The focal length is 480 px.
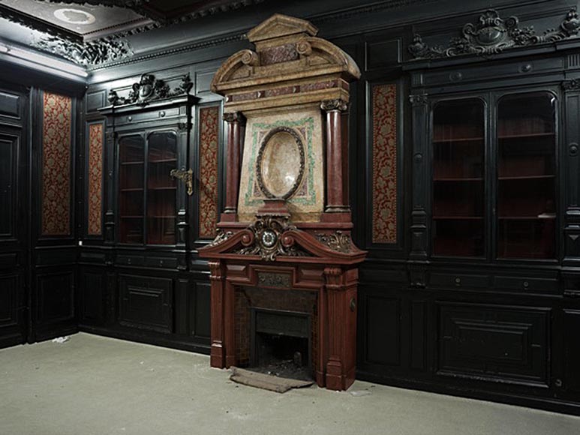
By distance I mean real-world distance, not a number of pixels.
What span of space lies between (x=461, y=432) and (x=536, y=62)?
2.75m

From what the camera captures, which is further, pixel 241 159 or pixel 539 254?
pixel 241 159

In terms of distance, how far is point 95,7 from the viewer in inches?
184

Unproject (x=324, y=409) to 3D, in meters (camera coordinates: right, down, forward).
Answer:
(0.26, 1.42, 3.56)

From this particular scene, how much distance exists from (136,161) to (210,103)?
127cm

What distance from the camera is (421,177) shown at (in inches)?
159

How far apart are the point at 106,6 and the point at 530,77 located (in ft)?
12.6

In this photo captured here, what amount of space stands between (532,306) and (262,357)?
92.8 inches

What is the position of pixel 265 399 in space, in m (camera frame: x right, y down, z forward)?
(-0.19, 1.42, 3.74)

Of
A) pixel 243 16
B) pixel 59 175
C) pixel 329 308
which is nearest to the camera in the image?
pixel 329 308

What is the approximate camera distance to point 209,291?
504cm

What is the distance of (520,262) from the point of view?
12.1 feet

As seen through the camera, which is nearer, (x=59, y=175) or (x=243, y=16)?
(x=243, y=16)

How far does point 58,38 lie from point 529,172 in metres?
5.04

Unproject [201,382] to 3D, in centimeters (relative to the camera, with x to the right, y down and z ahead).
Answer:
(-76, 142, 414)

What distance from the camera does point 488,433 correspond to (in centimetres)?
319

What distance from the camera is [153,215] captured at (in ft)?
18.2

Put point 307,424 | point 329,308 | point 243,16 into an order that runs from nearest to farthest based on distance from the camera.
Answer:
point 307,424 → point 329,308 → point 243,16

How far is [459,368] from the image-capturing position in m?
3.87

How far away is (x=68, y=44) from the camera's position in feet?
18.3

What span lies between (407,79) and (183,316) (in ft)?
10.8

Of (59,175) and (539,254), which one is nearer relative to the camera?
(539,254)

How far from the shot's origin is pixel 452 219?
13.0ft
